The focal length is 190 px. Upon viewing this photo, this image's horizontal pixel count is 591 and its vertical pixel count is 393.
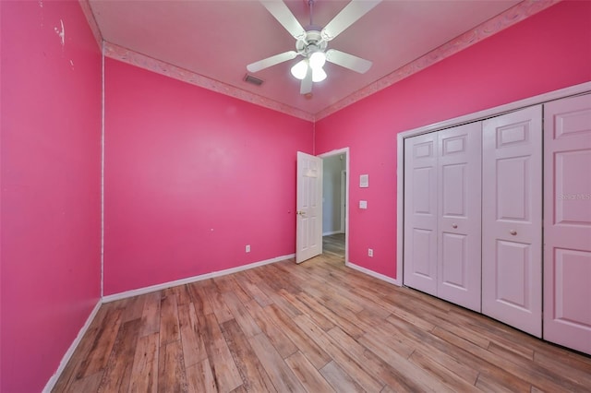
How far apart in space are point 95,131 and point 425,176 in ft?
12.2

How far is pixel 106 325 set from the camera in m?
1.76

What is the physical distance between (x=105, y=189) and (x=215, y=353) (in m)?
2.12

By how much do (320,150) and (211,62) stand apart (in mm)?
2279

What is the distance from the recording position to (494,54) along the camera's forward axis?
1835mm

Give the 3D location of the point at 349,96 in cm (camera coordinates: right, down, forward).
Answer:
(92, -170, 320)

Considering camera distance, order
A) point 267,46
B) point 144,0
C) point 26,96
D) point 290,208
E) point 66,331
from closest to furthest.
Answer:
point 26,96 < point 66,331 < point 144,0 < point 267,46 < point 290,208

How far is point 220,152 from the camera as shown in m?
2.90

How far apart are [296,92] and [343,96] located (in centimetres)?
82

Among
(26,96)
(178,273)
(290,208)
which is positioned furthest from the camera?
(290,208)

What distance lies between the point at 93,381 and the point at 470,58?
165 inches

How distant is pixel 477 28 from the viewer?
1904 mm

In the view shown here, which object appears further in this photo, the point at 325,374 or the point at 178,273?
the point at 178,273

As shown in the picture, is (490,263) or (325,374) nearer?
(325,374)

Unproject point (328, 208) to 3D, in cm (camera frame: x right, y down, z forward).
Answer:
(106, 37, 609)

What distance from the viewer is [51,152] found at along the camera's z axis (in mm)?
1232

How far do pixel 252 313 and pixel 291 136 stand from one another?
2.97 metres

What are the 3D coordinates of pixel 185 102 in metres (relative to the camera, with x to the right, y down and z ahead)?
(-1.53, -1.30, 2.61)

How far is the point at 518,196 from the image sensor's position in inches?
67.6

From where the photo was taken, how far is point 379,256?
9.20ft

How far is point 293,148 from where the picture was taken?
12.2ft

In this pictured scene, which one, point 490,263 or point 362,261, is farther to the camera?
point 362,261

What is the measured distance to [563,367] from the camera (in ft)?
4.37
